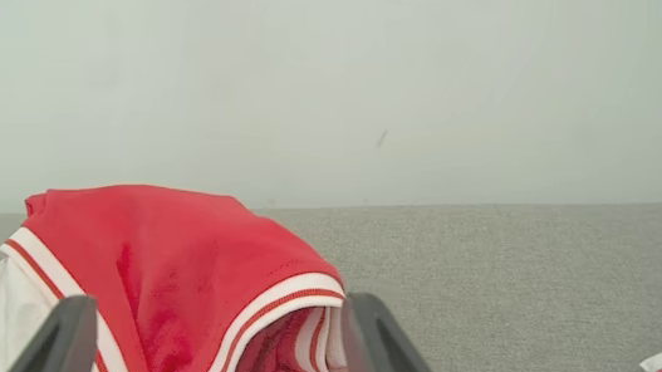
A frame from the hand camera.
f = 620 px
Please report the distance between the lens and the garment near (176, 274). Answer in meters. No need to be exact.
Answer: 0.26
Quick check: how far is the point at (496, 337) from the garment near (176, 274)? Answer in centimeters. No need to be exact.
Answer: 17
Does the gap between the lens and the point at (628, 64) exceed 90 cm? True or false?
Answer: false
